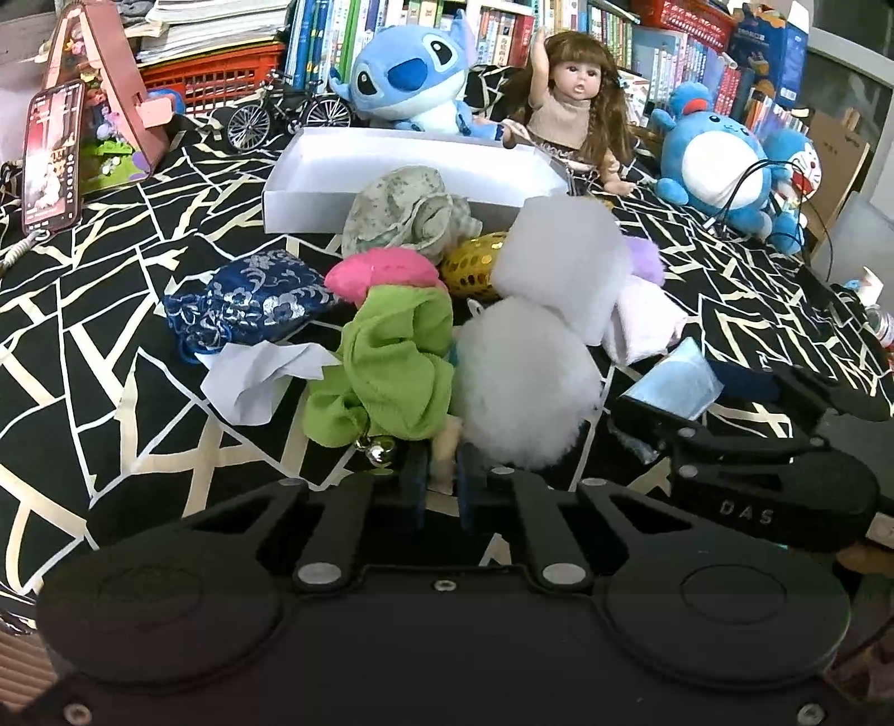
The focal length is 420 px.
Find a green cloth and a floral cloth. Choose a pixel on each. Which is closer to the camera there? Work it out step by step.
Green cloth: pixel (391, 363), depth ~ 14.7 cm
Floral cloth: pixel (403, 213), depth ~ 24.4 cm
Compare the depths: 14.7 < 24.4
Answer: green cloth
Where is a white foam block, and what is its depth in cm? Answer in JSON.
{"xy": [559, 257], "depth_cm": 19.4}
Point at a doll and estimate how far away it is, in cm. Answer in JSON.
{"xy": [576, 95], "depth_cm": 48.2}
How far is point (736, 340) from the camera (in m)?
0.30
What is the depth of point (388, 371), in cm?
14.6
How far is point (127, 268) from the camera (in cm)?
23.9
